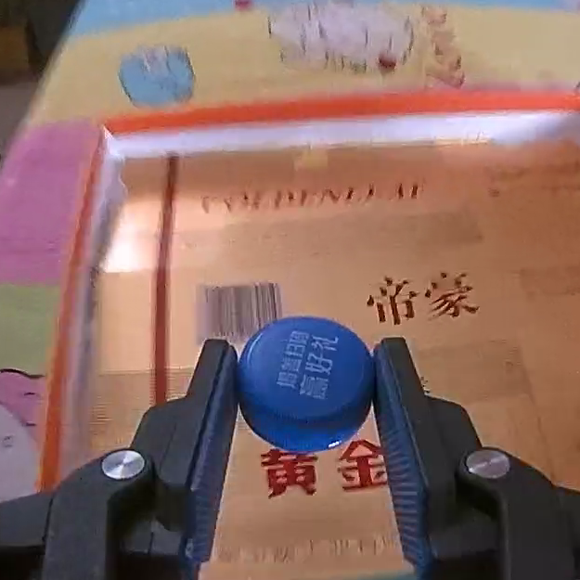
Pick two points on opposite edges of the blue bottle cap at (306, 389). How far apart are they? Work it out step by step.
Actual size: about 2.9 cm
Opposite edges: (306, 316), (306, 454)
Size in the image = 454 - 316 = 138 px
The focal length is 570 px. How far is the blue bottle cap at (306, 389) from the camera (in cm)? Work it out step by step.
Depth = focal length * actual size / size in the image = 570 * 2.9 / 138 = 12.0 cm
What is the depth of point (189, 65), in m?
0.389
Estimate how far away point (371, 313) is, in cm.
24.0
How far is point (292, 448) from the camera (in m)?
0.109
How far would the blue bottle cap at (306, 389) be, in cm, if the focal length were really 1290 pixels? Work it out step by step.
Depth = focal length * actual size / size in the image = 1290 * 2.9 / 138 = 27.1 cm
